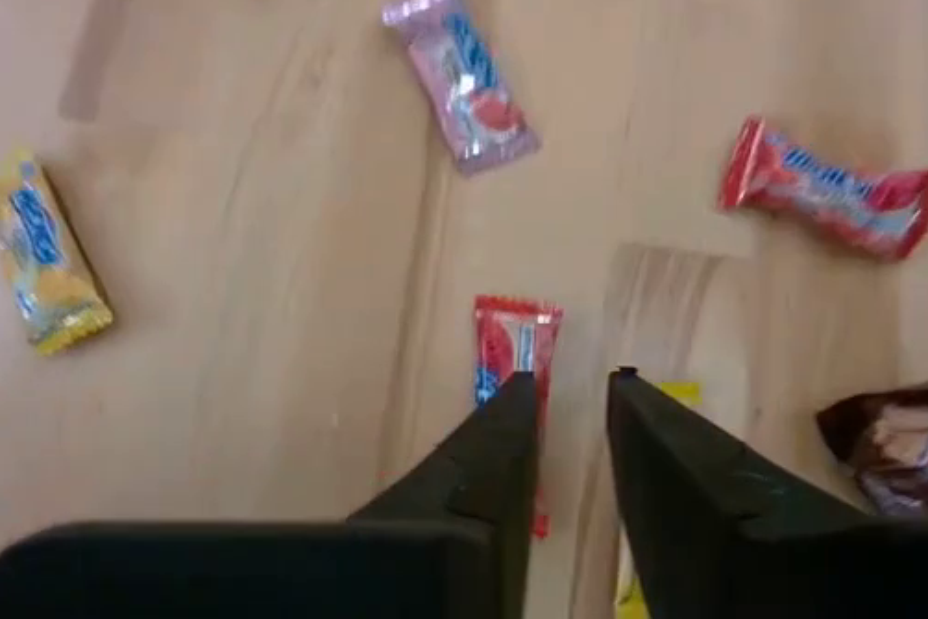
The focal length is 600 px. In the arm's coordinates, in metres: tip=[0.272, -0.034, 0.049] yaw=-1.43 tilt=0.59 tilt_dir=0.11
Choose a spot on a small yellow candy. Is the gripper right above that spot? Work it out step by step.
Small yellow candy: pixel (63, 307)
Spot straight below the gripper: (551, 411)
Gap right in the image ≈ -0.140 m
Gap up in the image ≈ 0.029 m
Image right, in the arm's axes = (cos(yaw), sin(yaw)) = (cos(-1.43), sin(-1.43)) = (0.140, -0.990)
Image up, in the arm's axes = (-sin(yaw), cos(yaw)) = (0.990, 0.140)
Move = gap right × image right + gap up × image up = -0.140 × (0.140, -0.990) + 0.029 × (0.990, 0.140) = (0.009, 0.143) m
Target = tip + move = (0.272, -0.034) + (0.009, 0.143) = (0.281, 0.109) m
Length of the move = √(0.009² + 0.143²) = 0.143 m
Lined up (within 0.02 m)? 0.143 ≥ 0.02, so no
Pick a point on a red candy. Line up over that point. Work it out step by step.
Red candy: pixel (873, 209)
Spot straight below the gripper: (551, 411)
Gap right in the image ≈ 0.091 m
Gap up in the image ≈ 0.056 m
Image right, in the arm's axes = (cos(yaw), sin(yaw)) = (cos(-1.43), sin(-1.43)) = (0.140, -0.990)
Image up, in the arm's axes = (-sin(yaw), cos(yaw)) = (0.990, 0.140)
Move = gap right × image right + gap up × image up = 0.091 × (0.140, -0.990) + 0.056 × (0.990, 0.140) = (0.068, -0.082) m
Target = tip + move = (0.272, -0.034) + (0.068, -0.082) = (0.340, -0.116) m
Length of the move = √(0.068² + (-0.082)²) = 0.107 m
Lined up before the move (within 0.02 m)? 0.107 ≥ 0.02, so no
